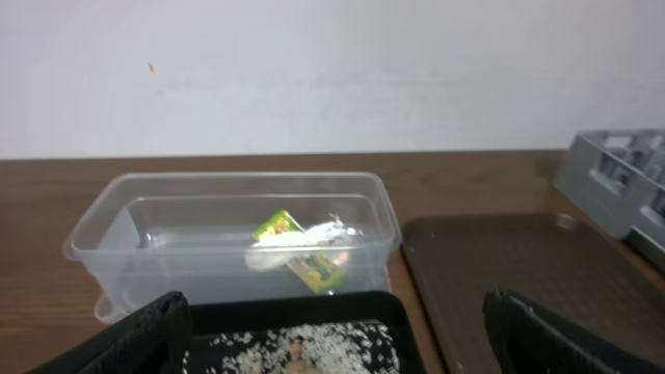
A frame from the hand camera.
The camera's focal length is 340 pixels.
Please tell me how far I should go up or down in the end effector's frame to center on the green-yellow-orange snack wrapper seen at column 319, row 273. Down: 15.5 cm.
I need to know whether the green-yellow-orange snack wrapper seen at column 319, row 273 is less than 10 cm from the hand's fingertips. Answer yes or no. No.
